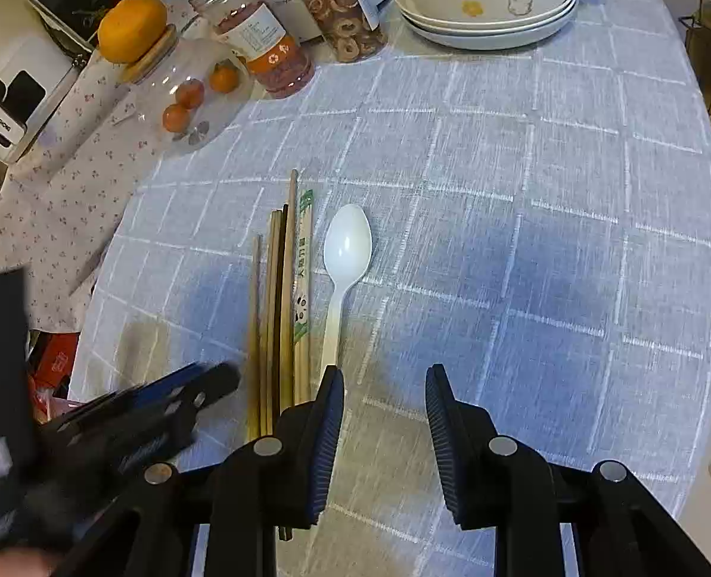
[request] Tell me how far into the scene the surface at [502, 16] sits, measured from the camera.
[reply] 20.7 centimetres
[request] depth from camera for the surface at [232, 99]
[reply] 38.1 centimetres
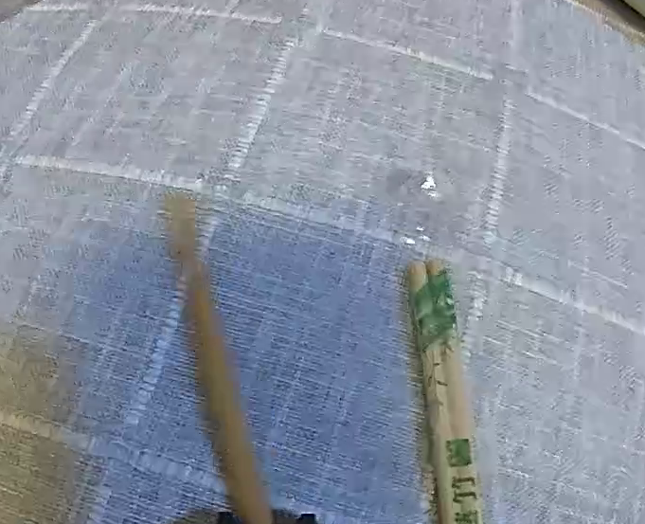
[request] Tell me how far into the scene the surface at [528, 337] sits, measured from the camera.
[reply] 14.3 centimetres
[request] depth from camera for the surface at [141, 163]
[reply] 15.6 centimetres
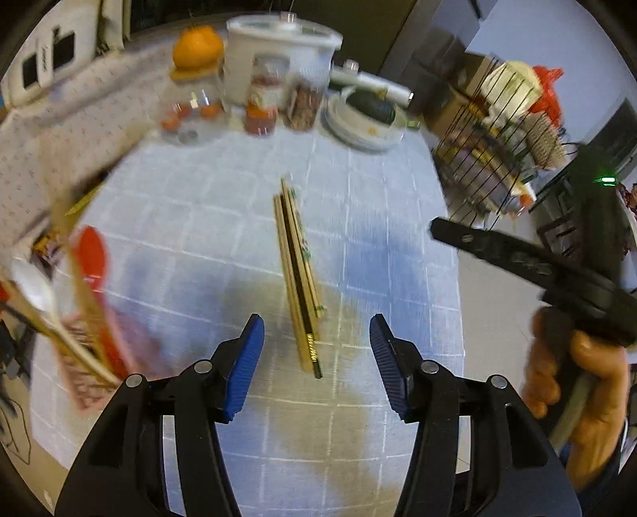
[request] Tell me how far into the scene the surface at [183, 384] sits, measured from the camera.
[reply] 6.6 centimetres
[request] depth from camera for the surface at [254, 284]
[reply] 27.6 centimetres
